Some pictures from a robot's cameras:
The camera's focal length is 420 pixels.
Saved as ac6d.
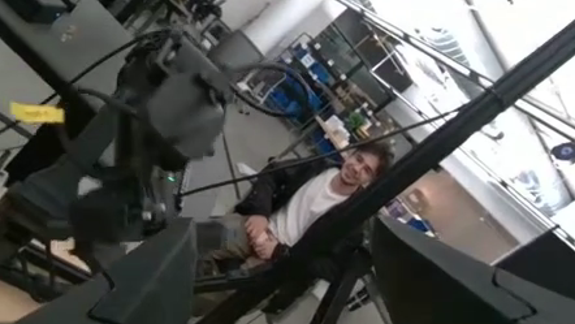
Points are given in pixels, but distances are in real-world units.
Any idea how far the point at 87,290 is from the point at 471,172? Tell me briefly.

Roughly 16.1 ft.

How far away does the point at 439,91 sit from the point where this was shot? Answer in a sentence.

The camera is 15.3 ft from the point at 439,91.

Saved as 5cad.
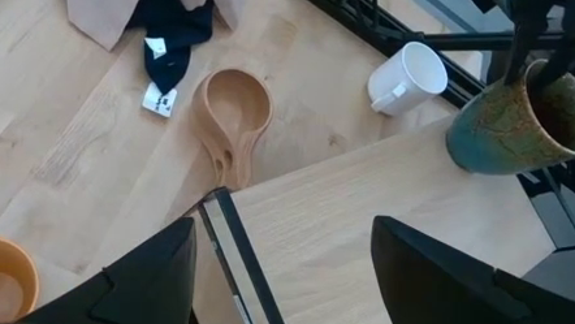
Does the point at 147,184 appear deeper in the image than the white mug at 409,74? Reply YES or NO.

NO.

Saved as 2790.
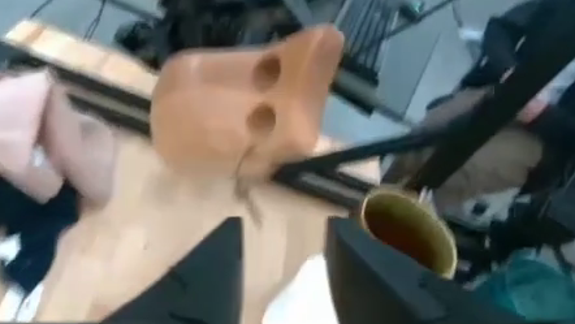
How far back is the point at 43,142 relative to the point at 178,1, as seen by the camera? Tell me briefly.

Around 0.5 ft, I think.

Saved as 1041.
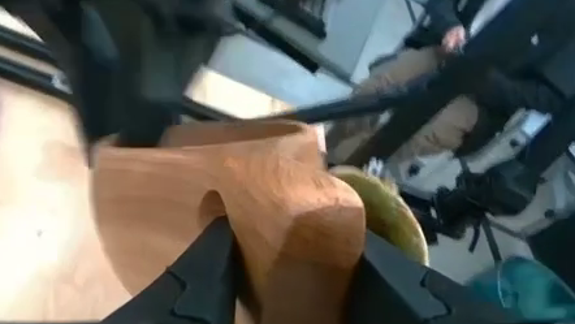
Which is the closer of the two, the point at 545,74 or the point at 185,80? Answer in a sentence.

The point at 185,80 is in front.

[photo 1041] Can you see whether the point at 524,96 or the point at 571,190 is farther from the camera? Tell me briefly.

Looks like the point at 571,190.

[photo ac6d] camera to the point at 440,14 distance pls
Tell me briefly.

Around 14.0 ft.

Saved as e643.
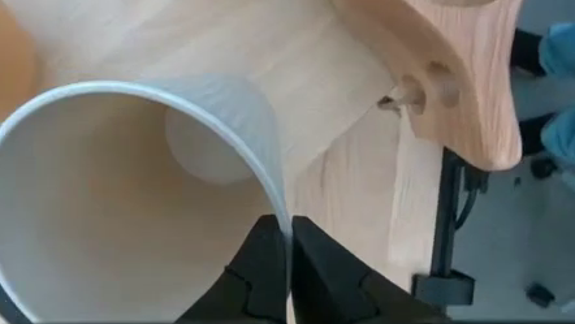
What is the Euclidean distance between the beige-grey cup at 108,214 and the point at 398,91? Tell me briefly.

0.6 ft or so.

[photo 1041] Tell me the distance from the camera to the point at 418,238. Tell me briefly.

Maybe 1.1 ft.

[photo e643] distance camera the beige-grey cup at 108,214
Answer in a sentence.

Its depth is about 0.5 ft.

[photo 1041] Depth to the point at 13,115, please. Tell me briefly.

Roughly 1.6 ft from the viewpoint.

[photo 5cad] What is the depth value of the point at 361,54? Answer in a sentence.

The camera is 2.3 ft from the point at 361,54.

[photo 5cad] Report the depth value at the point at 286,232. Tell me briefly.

About 1.2 ft from the camera.

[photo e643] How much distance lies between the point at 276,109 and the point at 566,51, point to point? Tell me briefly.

Roughly 3.6 ft in a straight line.

